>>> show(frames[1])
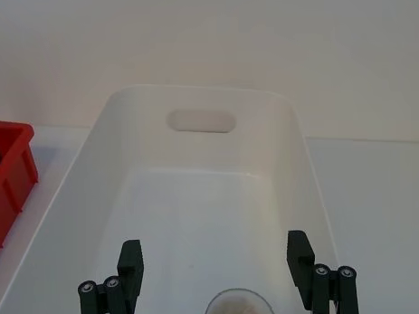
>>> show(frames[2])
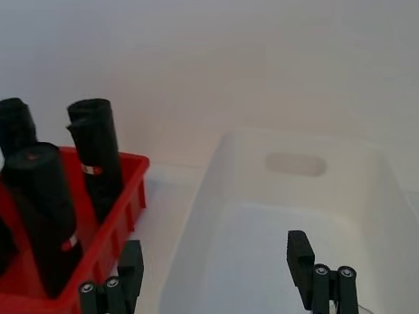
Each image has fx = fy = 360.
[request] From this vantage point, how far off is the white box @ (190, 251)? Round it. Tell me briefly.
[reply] Approximately 32 cm.
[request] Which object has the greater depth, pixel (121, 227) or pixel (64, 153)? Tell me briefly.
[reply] Farther: pixel (64, 153)
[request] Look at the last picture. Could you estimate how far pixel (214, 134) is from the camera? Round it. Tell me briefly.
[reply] Close to 55 cm.
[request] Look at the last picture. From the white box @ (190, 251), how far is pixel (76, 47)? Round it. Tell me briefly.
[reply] The distance is about 36 cm.
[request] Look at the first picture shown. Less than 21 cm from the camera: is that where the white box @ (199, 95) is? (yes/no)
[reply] no
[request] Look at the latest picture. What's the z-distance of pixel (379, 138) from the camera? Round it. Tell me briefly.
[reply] Maybe 51 cm.
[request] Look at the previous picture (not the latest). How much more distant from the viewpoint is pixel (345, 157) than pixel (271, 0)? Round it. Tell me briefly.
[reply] Around 9 cm deeper.
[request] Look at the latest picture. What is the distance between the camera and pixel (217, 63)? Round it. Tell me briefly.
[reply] Its depth is about 49 cm.
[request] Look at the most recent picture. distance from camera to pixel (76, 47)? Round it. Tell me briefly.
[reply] About 52 cm.
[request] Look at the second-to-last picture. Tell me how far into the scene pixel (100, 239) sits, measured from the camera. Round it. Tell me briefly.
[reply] About 36 cm.
